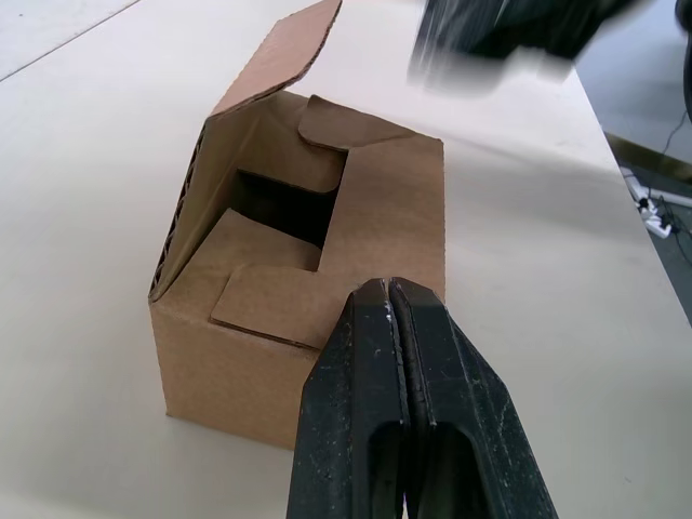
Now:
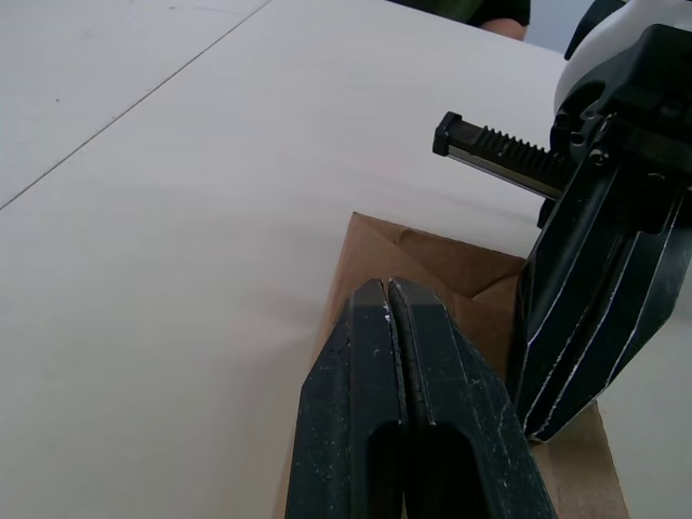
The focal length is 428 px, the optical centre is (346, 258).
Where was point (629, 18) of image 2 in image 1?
out of view
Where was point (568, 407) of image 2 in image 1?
moved
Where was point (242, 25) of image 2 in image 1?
out of view
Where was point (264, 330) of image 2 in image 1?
hidden
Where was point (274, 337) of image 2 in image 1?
hidden
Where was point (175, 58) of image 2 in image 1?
out of view
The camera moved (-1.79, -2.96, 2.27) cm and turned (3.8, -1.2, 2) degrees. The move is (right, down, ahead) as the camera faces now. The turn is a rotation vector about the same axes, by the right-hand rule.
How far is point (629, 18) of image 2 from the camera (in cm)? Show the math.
Match in image 1: out of view, so can't triangulate
Depth by eye ≈ 10.8 cm
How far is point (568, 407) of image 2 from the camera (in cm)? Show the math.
Match in image 1: it moved, so can't triangulate
Depth by eye ≈ 8.5 cm
